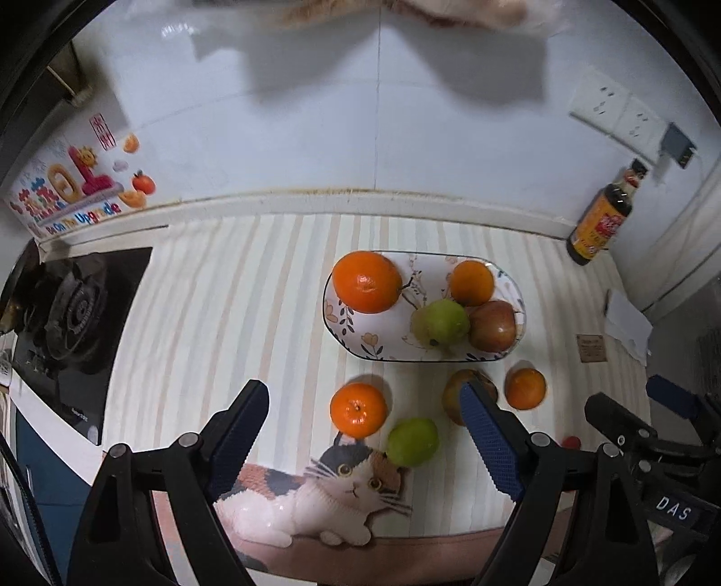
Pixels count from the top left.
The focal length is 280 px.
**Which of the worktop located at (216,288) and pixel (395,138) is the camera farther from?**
the worktop located at (216,288)

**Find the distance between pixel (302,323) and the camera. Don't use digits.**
fourteen inches

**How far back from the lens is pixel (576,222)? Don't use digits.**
sixteen inches

